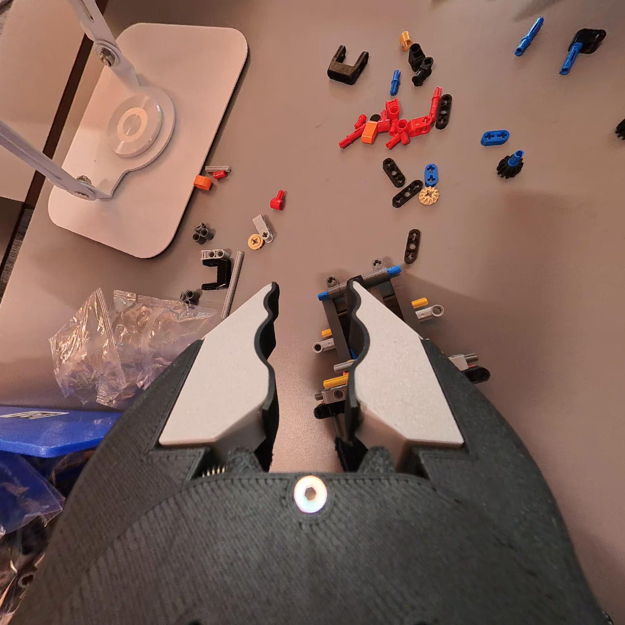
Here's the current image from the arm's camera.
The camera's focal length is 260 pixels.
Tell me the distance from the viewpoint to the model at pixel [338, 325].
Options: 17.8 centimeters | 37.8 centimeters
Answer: 17.8 centimeters
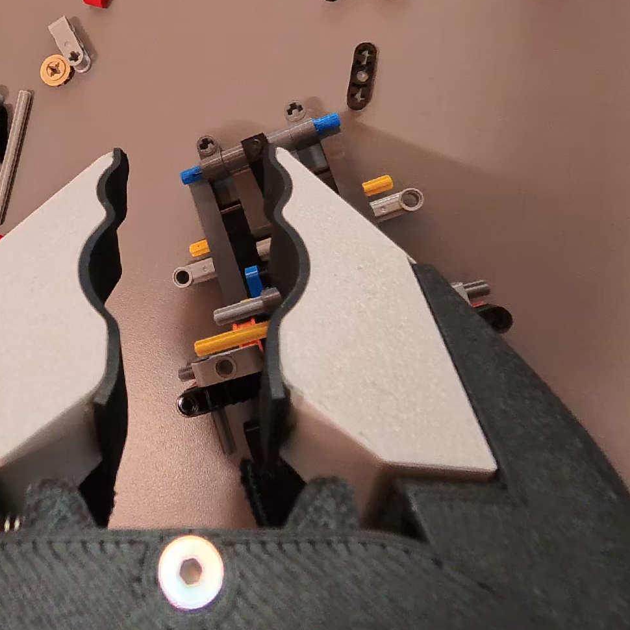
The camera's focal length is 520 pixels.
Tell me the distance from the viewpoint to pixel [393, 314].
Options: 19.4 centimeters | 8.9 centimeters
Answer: 8.9 centimeters
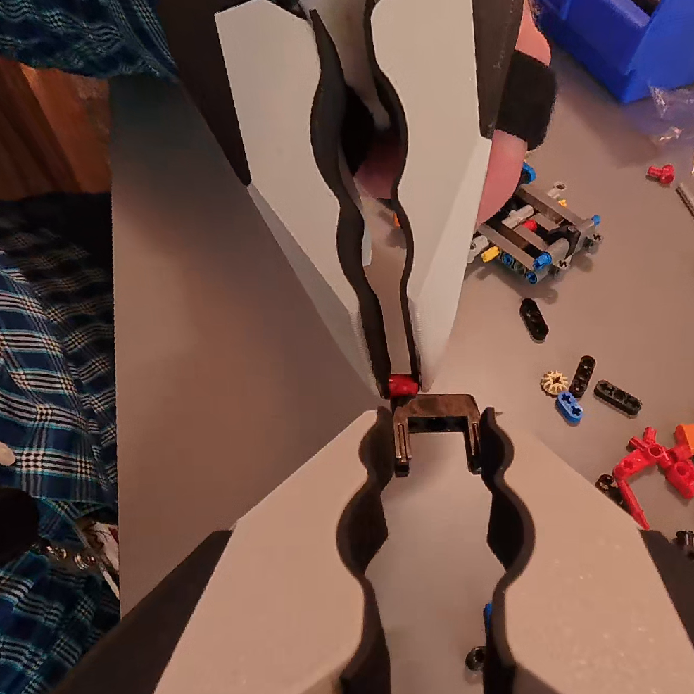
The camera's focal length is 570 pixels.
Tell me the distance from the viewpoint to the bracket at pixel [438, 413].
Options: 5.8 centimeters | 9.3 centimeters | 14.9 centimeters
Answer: 14.9 centimeters
